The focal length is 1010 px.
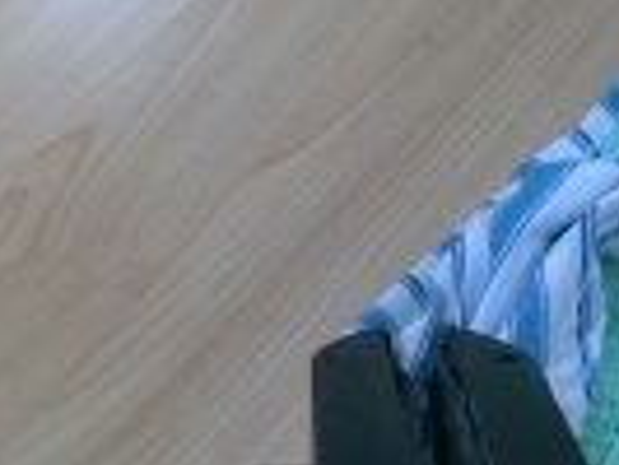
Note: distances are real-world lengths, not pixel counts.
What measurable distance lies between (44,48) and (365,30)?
0.093 m

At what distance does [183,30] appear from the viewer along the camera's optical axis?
29.7 centimetres

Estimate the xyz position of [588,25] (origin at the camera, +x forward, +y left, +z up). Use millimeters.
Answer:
(280, -75, 55)

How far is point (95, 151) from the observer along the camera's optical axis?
27.6 centimetres

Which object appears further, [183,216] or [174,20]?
[174,20]

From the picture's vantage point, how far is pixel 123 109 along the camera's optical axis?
28.3 cm

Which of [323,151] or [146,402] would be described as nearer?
[146,402]

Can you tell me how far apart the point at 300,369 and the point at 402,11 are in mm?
113

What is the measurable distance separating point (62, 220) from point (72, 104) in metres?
0.039

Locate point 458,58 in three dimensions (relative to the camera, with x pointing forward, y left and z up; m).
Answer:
(0.279, -0.040, 0.046)

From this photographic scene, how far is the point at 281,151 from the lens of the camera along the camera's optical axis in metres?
0.269

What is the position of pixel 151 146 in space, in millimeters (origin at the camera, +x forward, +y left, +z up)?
(275, 42, 22)

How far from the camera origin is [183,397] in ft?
0.762

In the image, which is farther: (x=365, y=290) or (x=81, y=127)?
(x=81, y=127)

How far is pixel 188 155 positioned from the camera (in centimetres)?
27.2

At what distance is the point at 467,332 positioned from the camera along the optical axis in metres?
0.095

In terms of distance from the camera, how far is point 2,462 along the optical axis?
0.228 metres

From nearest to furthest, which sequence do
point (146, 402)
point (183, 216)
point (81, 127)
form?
1. point (146, 402)
2. point (183, 216)
3. point (81, 127)

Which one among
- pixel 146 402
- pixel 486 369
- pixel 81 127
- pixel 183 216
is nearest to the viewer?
pixel 486 369

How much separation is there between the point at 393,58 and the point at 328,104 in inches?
0.91

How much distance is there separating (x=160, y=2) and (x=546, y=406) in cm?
24.5

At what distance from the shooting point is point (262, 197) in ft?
0.857
